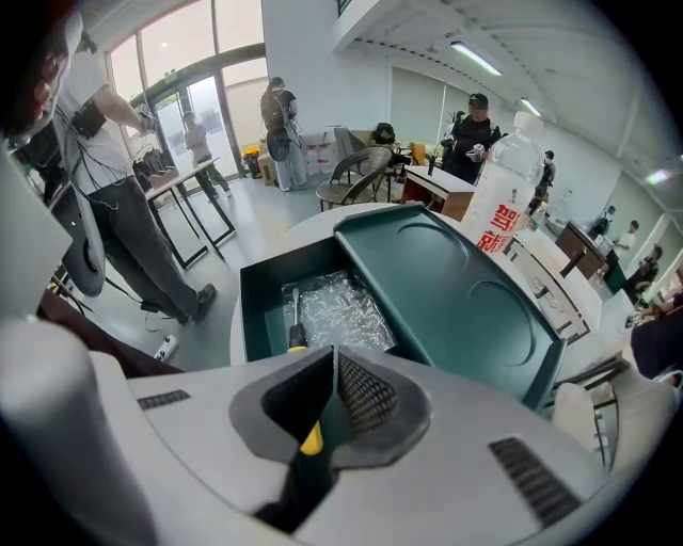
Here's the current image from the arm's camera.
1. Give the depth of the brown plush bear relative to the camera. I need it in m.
I can't answer that: there isn't a brown plush bear in the photo.
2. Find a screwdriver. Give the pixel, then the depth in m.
297,326, 0.168 metres
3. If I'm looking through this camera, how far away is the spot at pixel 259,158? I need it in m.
2.214 metres
